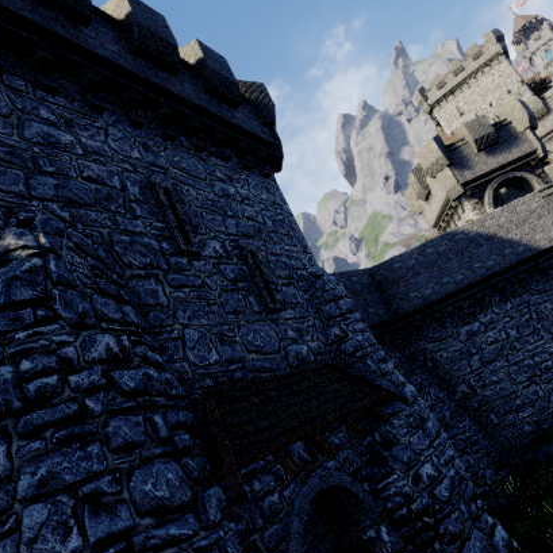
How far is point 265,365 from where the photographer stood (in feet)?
30.3

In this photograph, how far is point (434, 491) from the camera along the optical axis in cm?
990

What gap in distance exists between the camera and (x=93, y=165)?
8.72 m

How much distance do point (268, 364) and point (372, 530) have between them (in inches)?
169

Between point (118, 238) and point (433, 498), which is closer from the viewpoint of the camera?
point (118, 238)

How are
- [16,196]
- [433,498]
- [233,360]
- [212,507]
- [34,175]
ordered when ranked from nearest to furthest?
[212,507] → [16,196] → [34,175] → [233,360] → [433,498]

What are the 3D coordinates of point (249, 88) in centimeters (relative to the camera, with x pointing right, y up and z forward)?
(-93, 670, 1607)

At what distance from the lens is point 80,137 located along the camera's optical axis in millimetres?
8888

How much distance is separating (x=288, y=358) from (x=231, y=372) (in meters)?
1.99

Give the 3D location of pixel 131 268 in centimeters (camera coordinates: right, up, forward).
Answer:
(-260, 11, 797)

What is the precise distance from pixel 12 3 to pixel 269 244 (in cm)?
738

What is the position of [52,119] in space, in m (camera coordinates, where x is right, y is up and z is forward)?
(-4.23, 2.93, 8.57)

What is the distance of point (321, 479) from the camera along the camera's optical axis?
843 cm

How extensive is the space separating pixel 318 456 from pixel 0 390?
6.07 m

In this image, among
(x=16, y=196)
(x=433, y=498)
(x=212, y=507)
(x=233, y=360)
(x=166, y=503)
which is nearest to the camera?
(x=166, y=503)

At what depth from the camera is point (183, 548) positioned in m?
4.88

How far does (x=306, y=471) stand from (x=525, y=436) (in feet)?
42.3

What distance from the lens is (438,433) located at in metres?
11.5

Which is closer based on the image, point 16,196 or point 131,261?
point 16,196

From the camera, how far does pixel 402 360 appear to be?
17992 millimetres

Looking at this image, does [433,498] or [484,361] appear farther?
[484,361]

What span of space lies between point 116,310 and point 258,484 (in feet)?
12.5

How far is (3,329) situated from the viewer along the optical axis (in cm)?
553
